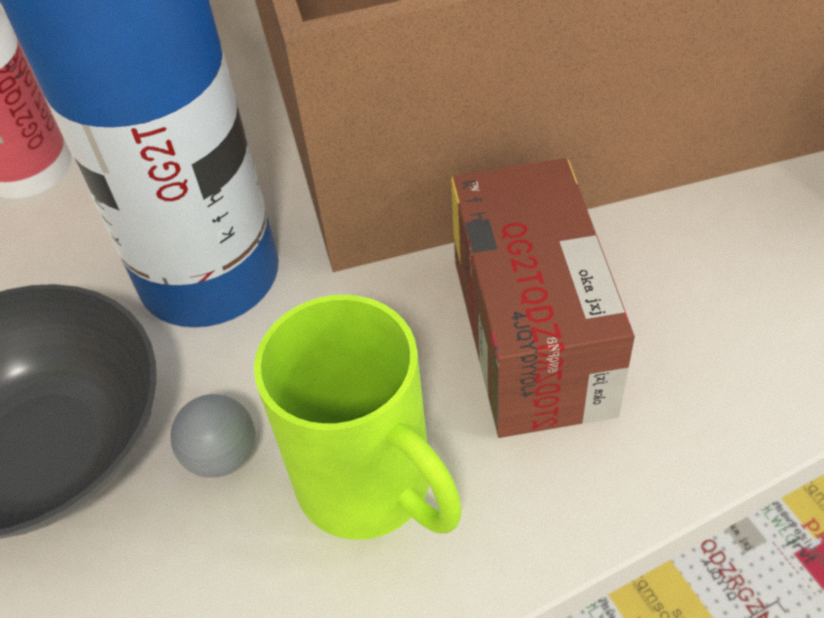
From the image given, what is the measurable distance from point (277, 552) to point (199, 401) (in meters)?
0.09

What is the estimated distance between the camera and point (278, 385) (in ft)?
1.46

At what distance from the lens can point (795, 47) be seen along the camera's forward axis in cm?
54.1

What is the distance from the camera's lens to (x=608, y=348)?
0.46 meters

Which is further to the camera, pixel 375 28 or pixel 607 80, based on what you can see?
pixel 607 80

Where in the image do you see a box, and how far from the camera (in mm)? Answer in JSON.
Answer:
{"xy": [539, 298], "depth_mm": 467}

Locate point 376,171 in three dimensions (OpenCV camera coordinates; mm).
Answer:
(-19, -76, 530)

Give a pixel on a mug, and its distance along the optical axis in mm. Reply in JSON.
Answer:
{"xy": [348, 382], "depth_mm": 487}

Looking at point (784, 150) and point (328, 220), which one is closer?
point (328, 220)

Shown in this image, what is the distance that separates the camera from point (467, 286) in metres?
0.53

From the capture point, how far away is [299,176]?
2.090ft

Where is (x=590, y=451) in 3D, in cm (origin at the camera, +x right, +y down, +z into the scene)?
(9.2, 7.4, 49.8)

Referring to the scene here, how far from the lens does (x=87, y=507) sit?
1.633 ft

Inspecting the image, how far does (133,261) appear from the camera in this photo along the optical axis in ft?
1.73

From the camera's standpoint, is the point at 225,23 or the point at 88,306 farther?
the point at 225,23

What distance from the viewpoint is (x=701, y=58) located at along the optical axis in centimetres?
52.8

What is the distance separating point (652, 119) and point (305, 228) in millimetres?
221

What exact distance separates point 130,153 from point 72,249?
180 millimetres

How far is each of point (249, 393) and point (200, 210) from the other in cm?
10.7
